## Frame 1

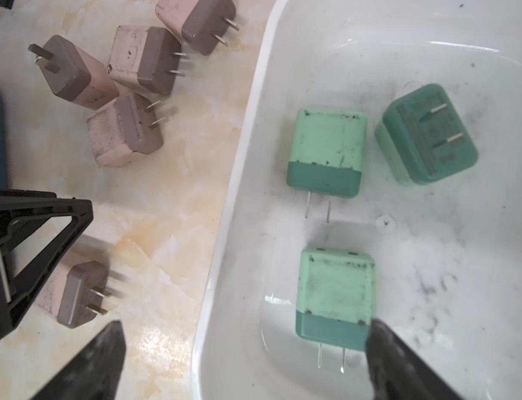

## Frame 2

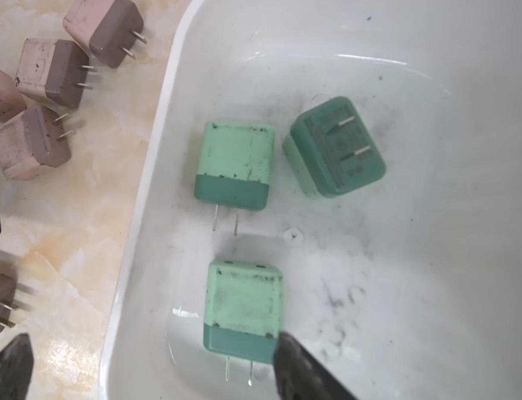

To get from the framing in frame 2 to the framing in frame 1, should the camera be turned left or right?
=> Left.
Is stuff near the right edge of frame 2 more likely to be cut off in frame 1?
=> Yes.
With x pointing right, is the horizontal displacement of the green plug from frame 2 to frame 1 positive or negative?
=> Positive.
